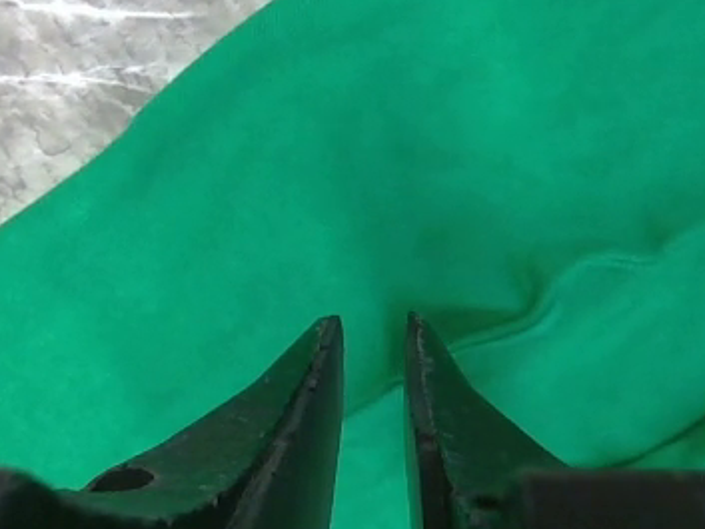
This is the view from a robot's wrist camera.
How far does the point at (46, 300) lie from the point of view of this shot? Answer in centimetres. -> 18.1cm
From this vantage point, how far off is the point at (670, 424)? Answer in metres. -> 0.215m
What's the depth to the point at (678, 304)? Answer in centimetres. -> 19.5cm
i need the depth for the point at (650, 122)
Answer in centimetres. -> 17.0cm
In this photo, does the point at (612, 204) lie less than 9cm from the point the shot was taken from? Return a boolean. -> false
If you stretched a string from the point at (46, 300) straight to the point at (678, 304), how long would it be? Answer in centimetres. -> 15.2cm
